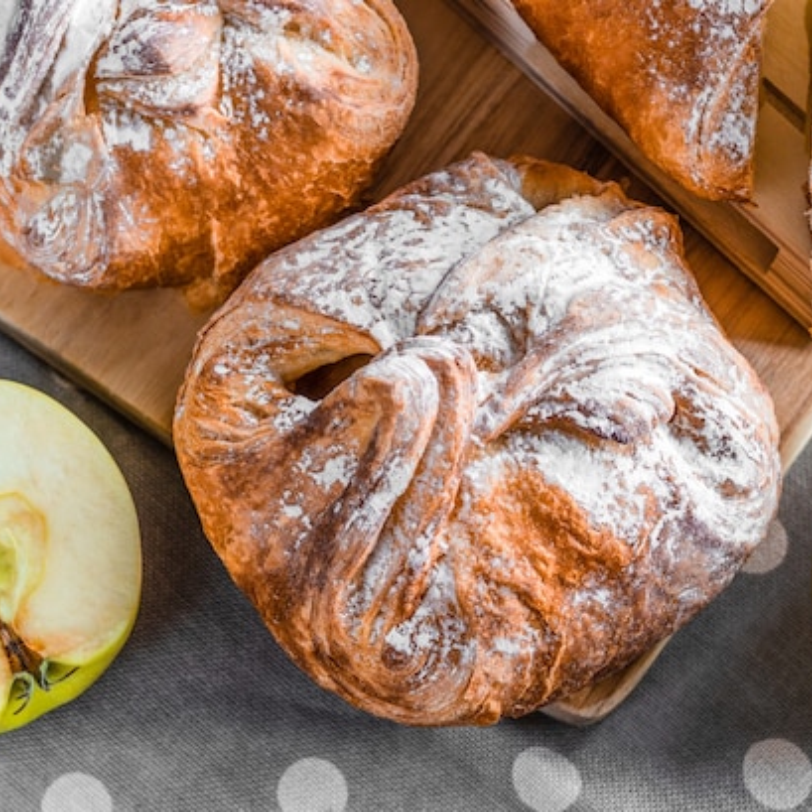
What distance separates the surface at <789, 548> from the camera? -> 21.0 inches
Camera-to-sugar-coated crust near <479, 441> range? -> 18.3 inches
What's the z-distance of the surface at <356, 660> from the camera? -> 18.6 inches
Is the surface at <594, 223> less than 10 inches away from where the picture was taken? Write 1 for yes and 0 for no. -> 0
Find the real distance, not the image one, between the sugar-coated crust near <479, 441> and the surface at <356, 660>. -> 1.9 inches
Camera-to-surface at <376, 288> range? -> 18.9 inches
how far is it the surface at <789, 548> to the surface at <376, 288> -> 4.6 inches
